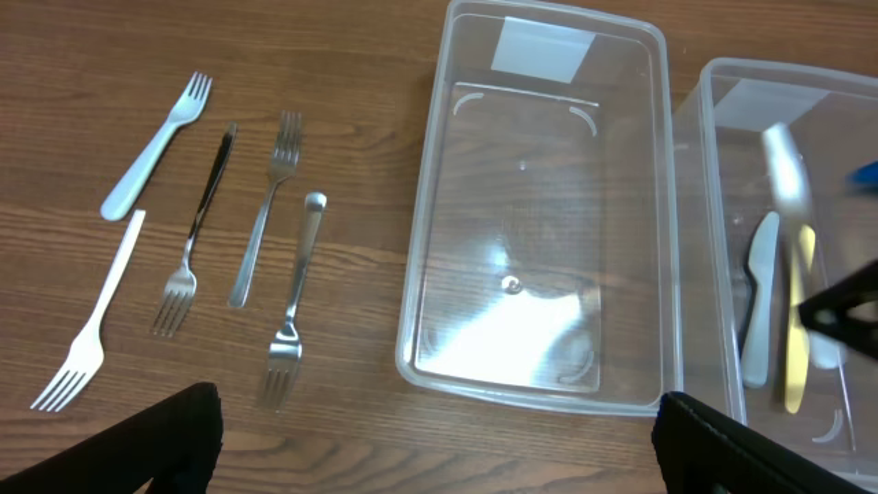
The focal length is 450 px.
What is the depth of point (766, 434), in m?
0.370
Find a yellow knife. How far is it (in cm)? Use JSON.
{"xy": [800, 354], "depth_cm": 38.6}
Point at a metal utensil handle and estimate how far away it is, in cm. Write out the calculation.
Position in the image: (316, 201)
Edge pixels: (286, 307), (318, 192)
Size in pixels = √((318 - 286)² + (307 - 192)²) = 119 px
True size ≈ 10.7 cm
Distance from the camera = focal length × true size / size in pixels = 450 × 10.7 / 119 = 40.5 cm
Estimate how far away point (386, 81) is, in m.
0.452
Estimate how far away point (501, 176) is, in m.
0.428
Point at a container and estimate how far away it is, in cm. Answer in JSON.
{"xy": [541, 321], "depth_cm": 38.7}
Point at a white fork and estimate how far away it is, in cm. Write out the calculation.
Position in the image: (187, 109)
Edge pixels: (108, 219), (208, 78)
Size in pixels = √((208 - 108)² + (219 - 78)²) = 173 px
True size ≈ 16.2 cm
Distance from the camera = focal length × true size / size in pixels = 450 × 16.2 / 173 = 42.1 cm
